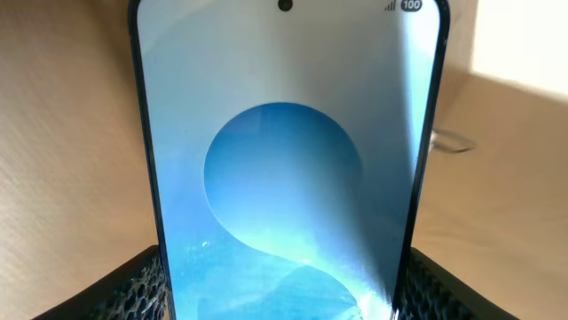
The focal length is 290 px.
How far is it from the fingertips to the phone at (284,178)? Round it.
The gap from the gripper tips to the phone at (284,178) is around 3 centimeters.
